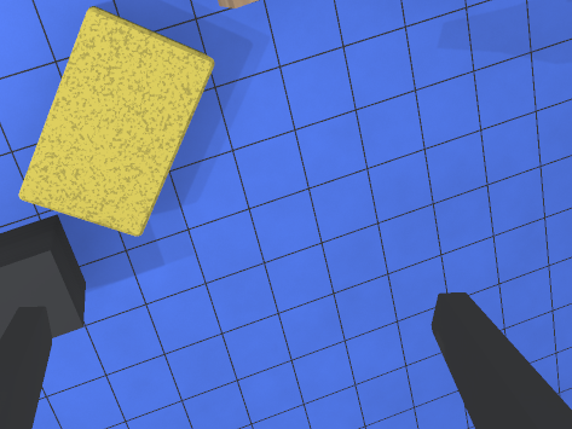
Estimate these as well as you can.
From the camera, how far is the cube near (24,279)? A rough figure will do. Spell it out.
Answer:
Eleven inches
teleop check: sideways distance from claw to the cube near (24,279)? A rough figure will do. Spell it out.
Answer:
Left: four inches
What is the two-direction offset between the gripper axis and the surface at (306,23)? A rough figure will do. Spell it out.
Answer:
Right: two inches, up: one inch
